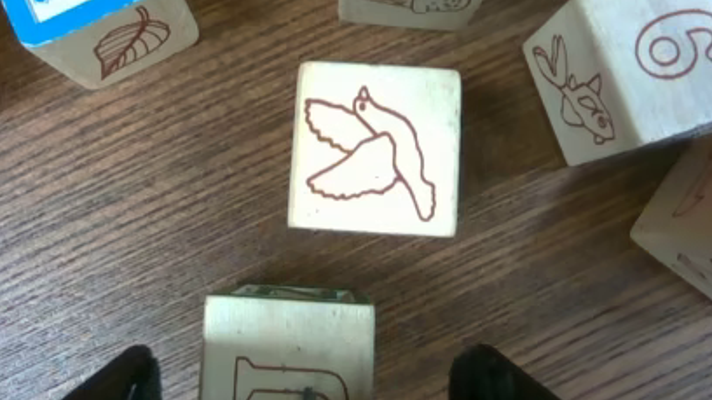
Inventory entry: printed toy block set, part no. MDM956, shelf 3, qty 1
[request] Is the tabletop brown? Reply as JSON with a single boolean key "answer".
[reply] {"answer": true}
[request] Please tell me how far I should go up or down in the gripper's frame to center on the bird cube at 376,149. Answer in cm.
[reply] Up 3.2 cm
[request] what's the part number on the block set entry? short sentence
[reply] The part number is MDM956.
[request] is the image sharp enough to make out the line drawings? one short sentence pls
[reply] Yes, it's a little soft but the line drawings are still readable.
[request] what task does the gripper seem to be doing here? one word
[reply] Picking
[request] Is the bird cube at 376,149 found on the right side of the jaws from the camera's view? (yes/no)
[reply] Yes
